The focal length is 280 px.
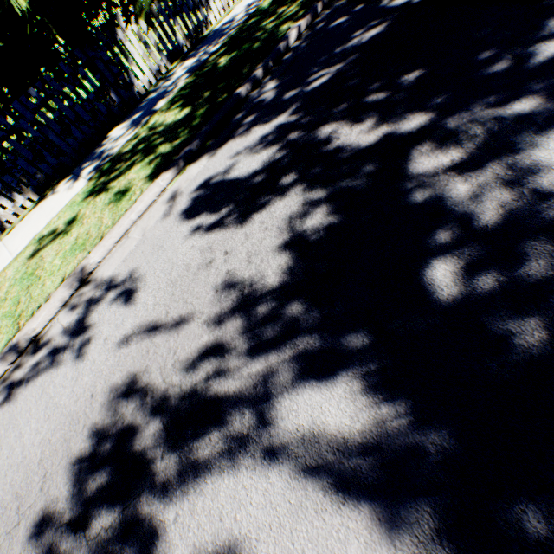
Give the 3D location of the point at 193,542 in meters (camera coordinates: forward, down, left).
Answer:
(1.61, 1.54, 0.49)

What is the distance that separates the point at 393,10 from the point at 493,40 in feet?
6.03

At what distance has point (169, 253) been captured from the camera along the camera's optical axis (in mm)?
3115

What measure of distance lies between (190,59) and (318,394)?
7.55 metres

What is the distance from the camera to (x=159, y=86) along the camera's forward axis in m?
6.11

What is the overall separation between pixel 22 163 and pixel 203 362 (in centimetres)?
600

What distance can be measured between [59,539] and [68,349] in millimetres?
1645

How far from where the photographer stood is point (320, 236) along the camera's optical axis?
92.9 inches

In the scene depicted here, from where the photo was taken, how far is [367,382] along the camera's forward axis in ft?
5.45

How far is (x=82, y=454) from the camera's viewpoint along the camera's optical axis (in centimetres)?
223

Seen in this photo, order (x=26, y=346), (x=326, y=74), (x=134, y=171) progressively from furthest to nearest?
(x=134, y=171)
(x=326, y=74)
(x=26, y=346)

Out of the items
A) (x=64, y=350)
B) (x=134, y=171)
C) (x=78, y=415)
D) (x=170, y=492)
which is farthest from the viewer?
(x=134, y=171)

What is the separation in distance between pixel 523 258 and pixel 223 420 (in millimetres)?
2156

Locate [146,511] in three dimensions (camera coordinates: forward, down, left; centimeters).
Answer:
(180, 152, 85)

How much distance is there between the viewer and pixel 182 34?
6543mm

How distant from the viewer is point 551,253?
63.7 inches

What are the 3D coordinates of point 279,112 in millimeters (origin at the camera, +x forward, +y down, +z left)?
(3697, -2189, -29)

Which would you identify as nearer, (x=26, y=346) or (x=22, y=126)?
(x=26, y=346)

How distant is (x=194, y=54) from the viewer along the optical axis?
20.7ft

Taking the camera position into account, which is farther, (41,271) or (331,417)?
(41,271)

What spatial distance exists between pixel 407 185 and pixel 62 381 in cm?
370

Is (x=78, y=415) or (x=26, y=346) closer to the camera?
(x=78, y=415)

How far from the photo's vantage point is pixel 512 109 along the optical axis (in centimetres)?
222
